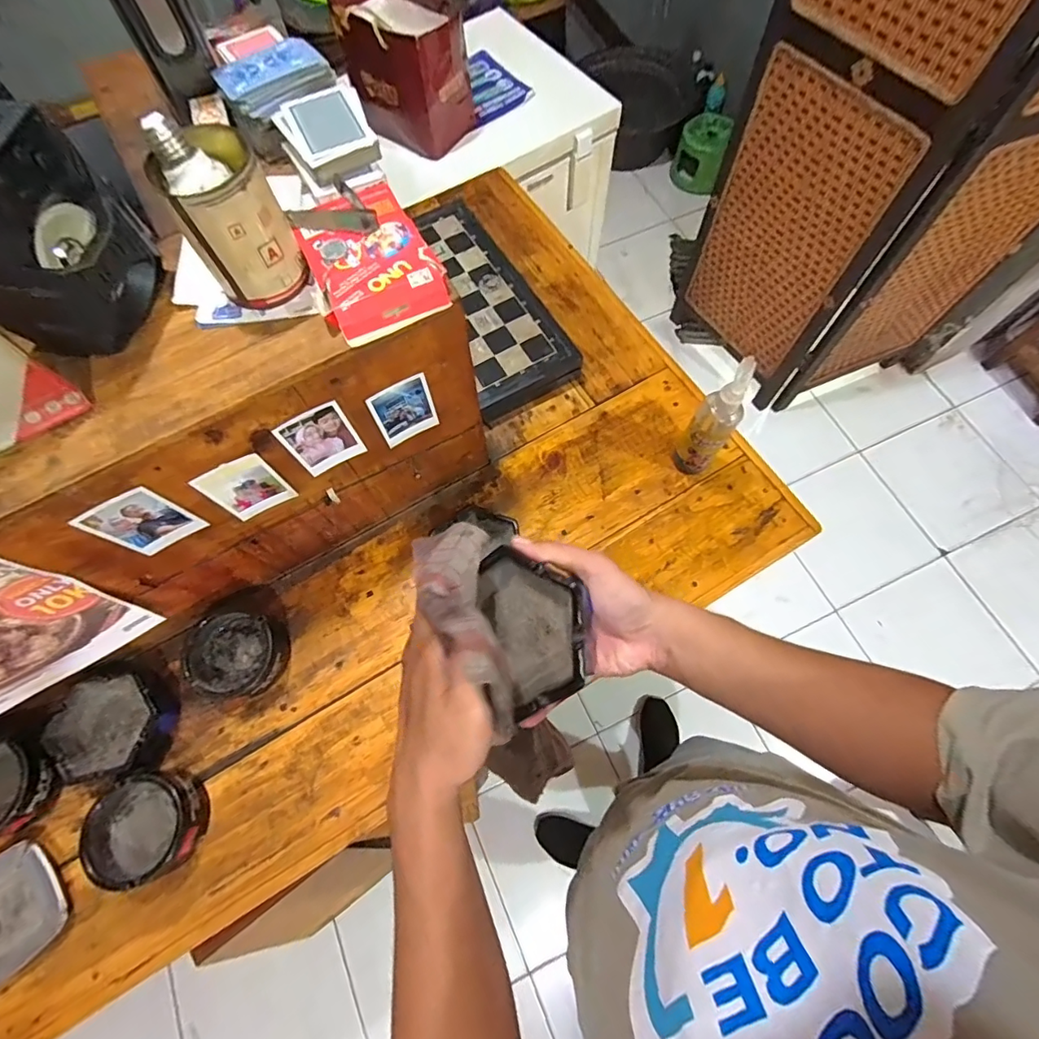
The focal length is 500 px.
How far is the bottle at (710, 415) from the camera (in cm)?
60.8
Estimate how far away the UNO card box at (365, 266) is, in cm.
42.7
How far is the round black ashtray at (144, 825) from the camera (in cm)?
53.4
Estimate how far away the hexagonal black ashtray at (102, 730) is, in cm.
57.4
